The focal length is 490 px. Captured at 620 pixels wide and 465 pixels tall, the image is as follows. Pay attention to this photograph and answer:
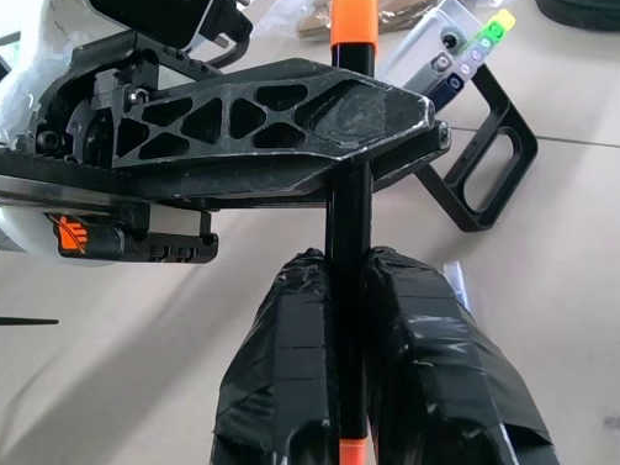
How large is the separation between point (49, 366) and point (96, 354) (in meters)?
0.04

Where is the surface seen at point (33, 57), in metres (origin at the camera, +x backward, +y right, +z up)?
(-0.129, -0.076, 0.048)

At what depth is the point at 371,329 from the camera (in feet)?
0.26

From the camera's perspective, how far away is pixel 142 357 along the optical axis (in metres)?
0.29

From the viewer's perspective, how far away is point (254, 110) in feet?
0.30

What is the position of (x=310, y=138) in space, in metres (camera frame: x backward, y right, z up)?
(-0.086, 0.000, 0.017)

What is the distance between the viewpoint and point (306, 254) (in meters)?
0.10

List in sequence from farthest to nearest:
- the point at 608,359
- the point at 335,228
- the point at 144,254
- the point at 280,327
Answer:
the point at 608,359 → the point at 144,254 → the point at 335,228 → the point at 280,327

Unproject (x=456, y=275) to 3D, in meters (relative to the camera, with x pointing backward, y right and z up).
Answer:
(-0.234, 0.070, -0.021)

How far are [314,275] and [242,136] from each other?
0.03 m

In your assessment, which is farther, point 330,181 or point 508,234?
point 508,234

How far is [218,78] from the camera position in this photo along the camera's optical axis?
3.81 inches

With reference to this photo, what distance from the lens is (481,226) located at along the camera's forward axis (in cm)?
23.7

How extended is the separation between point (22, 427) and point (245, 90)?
11.70 inches

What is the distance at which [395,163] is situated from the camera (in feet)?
0.30

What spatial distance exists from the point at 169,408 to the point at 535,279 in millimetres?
192

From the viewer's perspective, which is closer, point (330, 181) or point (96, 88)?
point (330, 181)

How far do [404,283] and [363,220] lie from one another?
0.053 ft

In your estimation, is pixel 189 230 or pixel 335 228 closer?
pixel 335 228

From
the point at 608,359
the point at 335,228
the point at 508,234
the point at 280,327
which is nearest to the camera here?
the point at 280,327

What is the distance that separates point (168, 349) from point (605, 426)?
218 millimetres

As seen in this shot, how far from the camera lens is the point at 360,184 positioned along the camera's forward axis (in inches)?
3.54

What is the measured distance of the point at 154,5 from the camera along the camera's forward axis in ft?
0.43
